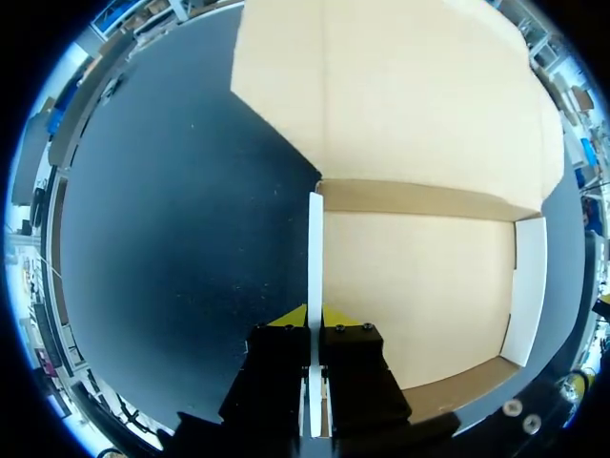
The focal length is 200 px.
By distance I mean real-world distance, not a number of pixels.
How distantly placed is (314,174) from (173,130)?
146mm

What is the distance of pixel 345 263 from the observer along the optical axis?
0.393ft

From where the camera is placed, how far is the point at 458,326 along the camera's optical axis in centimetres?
11.6

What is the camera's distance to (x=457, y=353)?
114mm

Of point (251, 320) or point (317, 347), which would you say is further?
point (251, 320)

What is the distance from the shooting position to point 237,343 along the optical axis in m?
0.120

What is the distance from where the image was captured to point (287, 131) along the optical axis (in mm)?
132

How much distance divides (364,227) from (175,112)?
212mm

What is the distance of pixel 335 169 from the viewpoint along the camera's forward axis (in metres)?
0.129

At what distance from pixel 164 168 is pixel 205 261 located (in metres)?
0.096

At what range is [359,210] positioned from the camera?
122mm

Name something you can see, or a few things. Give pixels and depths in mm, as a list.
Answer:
- box wall (316, 247): 93 mm

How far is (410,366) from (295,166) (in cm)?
16.7

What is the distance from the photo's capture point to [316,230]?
0.094 metres

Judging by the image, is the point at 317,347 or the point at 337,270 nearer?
the point at 317,347

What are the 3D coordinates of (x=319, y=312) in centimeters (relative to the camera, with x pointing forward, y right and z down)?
(8.9, 0.3, 3.6)

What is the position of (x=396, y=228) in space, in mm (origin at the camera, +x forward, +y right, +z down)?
(120, 52, -5)

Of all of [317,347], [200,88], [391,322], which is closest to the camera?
[317,347]
